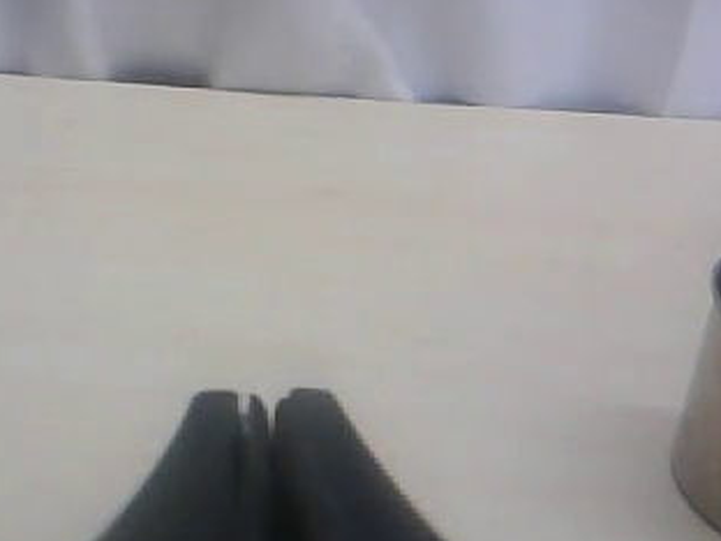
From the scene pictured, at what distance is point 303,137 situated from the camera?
0.645 m

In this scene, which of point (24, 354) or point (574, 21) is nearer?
point (24, 354)

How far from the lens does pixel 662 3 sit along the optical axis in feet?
2.184

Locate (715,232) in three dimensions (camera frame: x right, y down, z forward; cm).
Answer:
(17.5, -1.9, 58.0)

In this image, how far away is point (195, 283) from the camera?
1.662 ft

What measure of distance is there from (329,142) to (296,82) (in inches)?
2.65

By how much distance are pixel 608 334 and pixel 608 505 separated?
107 mm

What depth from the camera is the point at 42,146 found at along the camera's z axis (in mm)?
612

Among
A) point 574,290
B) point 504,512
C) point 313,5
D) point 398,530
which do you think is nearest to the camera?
point 398,530

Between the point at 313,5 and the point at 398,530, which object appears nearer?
the point at 398,530

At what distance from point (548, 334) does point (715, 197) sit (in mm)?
173

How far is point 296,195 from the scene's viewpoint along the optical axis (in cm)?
58.3

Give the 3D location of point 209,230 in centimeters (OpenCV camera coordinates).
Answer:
(-7.3, -2.0, 54.7)

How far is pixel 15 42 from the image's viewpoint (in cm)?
67.9

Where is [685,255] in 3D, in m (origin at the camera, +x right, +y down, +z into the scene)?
(0.155, -0.008, 0.560)

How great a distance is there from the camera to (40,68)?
2.254 ft

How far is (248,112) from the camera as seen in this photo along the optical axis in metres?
0.667

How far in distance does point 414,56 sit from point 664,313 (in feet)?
0.797

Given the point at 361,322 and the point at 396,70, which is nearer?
the point at 361,322

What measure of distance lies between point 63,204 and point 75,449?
18.5 cm

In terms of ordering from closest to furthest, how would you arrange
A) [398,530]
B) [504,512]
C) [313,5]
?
1. [398,530]
2. [504,512]
3. [313,5]

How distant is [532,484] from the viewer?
413mm

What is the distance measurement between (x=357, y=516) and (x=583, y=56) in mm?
624
